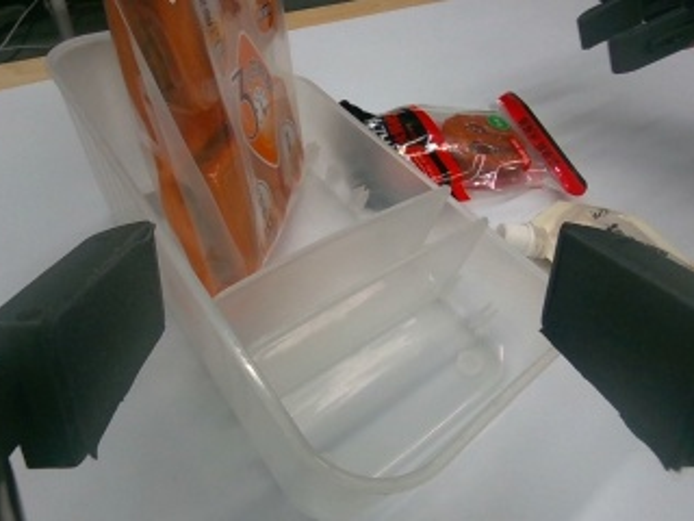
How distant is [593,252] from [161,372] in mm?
187

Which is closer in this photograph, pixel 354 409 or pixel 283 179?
pixel 354 409

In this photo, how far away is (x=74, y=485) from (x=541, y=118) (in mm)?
406

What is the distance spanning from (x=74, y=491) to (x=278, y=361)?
3.66 inches

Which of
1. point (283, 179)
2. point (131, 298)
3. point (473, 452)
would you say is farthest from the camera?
point (283, 179)

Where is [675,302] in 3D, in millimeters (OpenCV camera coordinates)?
(49, 6, 73)

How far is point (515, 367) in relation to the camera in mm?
238

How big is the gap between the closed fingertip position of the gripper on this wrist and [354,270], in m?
0.104

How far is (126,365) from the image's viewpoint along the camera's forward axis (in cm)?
7.9

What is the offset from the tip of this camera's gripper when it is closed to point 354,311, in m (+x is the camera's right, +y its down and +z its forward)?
(-0.001, 0.019, 0.084)

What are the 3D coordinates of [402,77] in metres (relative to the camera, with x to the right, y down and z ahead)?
(0.048, -0.161, 0.416)

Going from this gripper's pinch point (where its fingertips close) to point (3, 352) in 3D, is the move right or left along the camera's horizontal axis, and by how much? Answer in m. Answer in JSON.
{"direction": "left", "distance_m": 0.049}

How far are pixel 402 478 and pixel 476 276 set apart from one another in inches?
5.74

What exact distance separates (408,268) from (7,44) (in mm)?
1958

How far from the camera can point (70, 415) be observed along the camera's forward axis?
63 millimetres

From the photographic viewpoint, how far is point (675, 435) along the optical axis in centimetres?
7.3

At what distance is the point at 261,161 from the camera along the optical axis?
0.210 metres

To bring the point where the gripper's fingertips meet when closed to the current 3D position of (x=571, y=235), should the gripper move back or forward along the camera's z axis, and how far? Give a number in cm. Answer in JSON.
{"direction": "back", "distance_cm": 1.9}

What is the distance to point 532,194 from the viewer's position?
334mm

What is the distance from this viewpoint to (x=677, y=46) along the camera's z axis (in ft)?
0.945

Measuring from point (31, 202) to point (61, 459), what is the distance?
257 millimetres

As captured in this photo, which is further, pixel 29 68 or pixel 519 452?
pixel 29 68

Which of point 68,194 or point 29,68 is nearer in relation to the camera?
point 68,194

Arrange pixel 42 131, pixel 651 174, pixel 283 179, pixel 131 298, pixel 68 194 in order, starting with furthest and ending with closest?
pixel 651 174
pixel 42 131
pixel 68 194
pixel 283 179
pixel 131 298

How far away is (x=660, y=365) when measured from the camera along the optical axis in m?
0.075

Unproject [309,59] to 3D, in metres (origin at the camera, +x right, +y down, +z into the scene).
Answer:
(-0.034, -0.178, 0.416)

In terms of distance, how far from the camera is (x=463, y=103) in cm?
40.0
